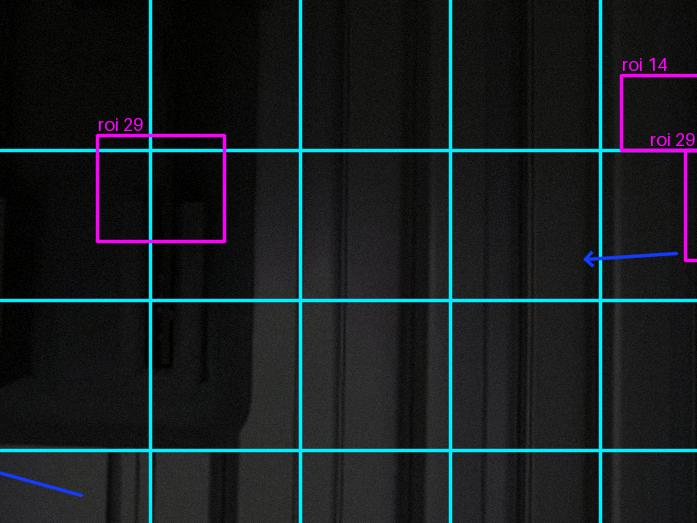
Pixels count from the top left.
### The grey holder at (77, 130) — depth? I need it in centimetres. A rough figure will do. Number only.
17

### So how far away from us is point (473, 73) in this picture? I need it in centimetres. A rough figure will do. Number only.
18

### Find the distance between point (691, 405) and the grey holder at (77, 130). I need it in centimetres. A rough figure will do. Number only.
14

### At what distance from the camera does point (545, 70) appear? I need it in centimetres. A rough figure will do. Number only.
19

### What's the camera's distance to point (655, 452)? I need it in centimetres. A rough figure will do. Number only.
19

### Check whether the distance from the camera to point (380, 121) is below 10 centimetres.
Nope.

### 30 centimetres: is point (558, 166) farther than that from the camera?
Nope.

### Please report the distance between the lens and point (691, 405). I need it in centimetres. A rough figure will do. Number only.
19

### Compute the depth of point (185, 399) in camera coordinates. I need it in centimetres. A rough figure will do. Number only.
17

